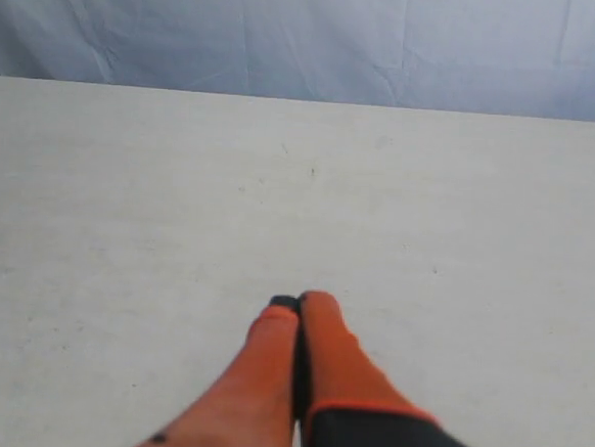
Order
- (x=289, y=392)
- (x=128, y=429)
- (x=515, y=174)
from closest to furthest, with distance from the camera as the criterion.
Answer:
(x=289, y=392) → (x=128, y=429) → (x=515, y=174)

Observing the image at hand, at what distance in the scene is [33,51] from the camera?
79.4 centimetres

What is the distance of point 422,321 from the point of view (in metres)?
0.38

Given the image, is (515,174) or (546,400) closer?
(546,400)

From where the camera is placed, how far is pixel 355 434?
6.6cm

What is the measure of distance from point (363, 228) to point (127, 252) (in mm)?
209

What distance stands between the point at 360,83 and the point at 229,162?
0.29m

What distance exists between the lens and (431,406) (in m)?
0.33

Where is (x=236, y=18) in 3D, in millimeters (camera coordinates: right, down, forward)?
(-87, -291, 709)

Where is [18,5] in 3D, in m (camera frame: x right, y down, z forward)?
(-0.415, -0.325, 0.747)

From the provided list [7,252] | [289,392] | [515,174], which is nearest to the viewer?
[289,392]

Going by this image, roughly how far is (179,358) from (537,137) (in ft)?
1.58

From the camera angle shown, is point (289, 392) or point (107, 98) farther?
point (107, 98)

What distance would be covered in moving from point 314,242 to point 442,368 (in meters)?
0.15

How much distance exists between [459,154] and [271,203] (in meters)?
0.23

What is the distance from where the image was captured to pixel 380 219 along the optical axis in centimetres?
47.4

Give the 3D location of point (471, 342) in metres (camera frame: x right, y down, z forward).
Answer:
(0.126, 0.085, 0.369)

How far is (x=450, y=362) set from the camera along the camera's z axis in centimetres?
35.5

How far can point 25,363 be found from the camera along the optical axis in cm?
34.9

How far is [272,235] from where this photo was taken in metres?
0.45

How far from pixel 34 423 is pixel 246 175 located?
29.2cm

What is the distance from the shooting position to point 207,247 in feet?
1.45

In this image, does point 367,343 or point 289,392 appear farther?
point 367,343
